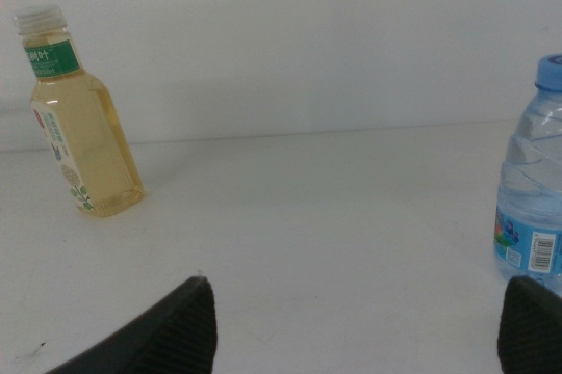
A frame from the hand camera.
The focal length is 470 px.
**Measure the gap from the fingertips to the bottle located at x=73, y=105. Measure in millimeters. A rough figure will do. Tell me briefly.**
I'd put it at 416 mm.

